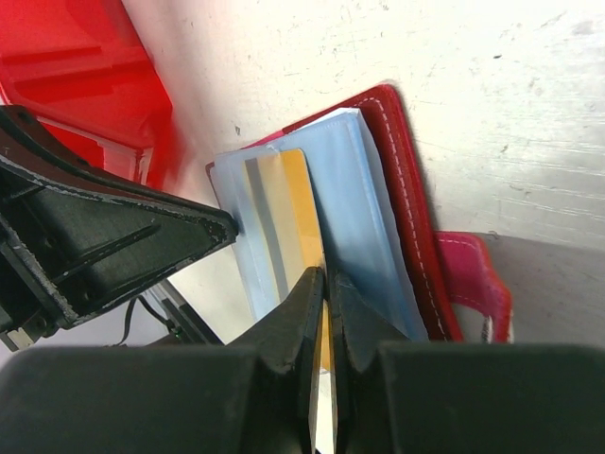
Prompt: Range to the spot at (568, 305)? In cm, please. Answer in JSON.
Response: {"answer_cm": 8.4}

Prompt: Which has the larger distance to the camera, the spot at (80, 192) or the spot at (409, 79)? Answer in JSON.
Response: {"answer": "spot at (80, 192)"}

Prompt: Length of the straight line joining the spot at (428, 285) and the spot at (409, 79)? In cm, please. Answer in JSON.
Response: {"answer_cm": 5.4}

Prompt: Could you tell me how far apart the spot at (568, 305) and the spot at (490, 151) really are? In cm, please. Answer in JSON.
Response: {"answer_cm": 3.8}

